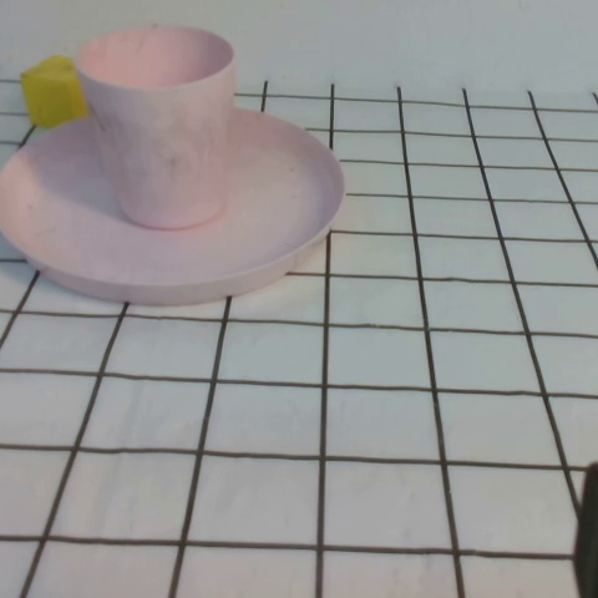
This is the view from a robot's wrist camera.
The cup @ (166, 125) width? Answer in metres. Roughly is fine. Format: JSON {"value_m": 0.06}
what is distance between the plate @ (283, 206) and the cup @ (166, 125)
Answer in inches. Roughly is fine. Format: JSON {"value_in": 4}
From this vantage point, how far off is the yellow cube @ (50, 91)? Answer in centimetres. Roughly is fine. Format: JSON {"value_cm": 50}
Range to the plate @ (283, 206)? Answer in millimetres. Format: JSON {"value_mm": 455}
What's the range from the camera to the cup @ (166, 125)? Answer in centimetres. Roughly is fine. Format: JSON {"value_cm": 37}
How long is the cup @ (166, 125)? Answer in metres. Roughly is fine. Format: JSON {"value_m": 0.11}
